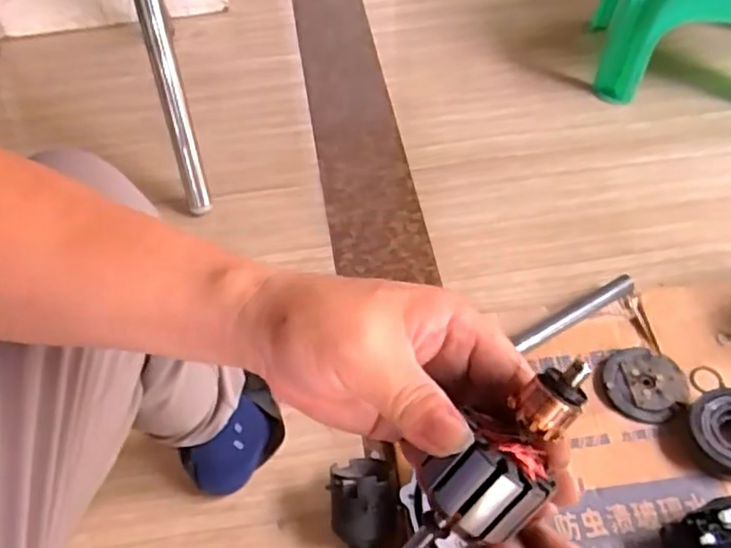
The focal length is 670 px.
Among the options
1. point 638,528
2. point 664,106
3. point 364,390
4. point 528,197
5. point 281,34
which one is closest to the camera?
point 364,390

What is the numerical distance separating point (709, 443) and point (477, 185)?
558mm

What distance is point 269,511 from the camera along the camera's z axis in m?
0.768

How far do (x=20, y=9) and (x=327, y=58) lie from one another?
2.081 feet

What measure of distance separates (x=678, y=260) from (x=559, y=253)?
0.178 m

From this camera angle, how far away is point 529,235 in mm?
1071

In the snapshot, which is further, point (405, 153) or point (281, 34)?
point (281, 34)

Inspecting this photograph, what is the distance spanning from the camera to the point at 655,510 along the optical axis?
2.463ft

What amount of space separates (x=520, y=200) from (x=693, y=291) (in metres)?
0.304

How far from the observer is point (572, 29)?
4.887 feet

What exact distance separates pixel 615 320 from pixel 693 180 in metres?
0.371

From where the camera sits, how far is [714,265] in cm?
100.3

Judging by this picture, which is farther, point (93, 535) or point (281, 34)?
point (281, 34)

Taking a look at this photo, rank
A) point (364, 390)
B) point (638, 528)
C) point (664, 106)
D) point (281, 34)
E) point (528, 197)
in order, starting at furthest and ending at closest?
1. point (281, 34)
2. point (664, 106)
3. point (528, 197)
4. point (638, 528)
5. point (364, 390)

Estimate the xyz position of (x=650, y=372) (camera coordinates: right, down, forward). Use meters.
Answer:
(0.365, 0.127, 0.848)

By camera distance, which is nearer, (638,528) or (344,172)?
(638,528)

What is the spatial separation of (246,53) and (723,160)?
936mm

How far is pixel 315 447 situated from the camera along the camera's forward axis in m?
0.817

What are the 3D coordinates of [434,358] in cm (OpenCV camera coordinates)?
(3.0, 3.6, 28.5)

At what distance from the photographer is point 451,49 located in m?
1.392

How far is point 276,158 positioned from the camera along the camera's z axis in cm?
118.4

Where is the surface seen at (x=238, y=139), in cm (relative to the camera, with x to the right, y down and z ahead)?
(-22.9, -24.2, 121.9)

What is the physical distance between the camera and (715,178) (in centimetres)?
114.0
